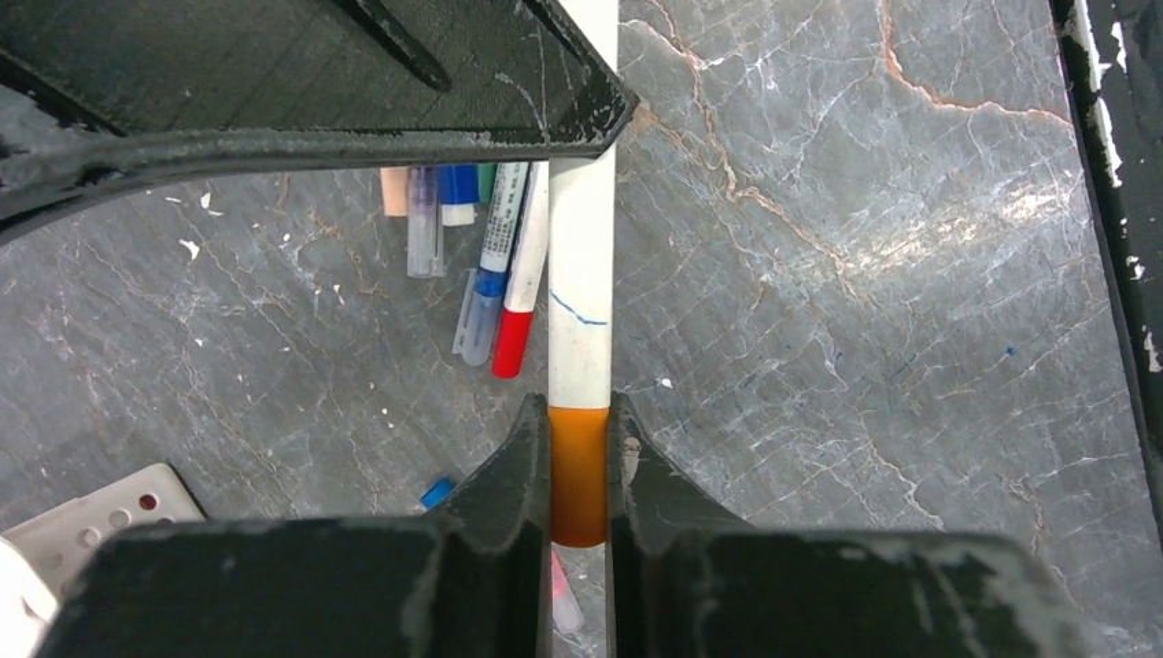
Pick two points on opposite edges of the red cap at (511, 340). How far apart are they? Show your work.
Real size ≈ 2.9 cm
Endpoints: (505, 377), (517, 312)
Apparent size = √((517 − 505)² + (377 − 312)²) = 66 px
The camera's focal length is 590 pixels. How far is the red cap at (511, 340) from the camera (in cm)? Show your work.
Depth = focal length × real size / apparent size = 590 × 2.9 / 66 = 25.9 cm
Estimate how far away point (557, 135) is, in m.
0.102
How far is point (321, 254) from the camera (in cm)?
26.2
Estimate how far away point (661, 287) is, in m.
0.237
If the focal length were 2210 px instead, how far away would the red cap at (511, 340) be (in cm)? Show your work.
Depth = focal length × real size / apparent size = 2210 × 2.9 / 66 = 97.1 cm
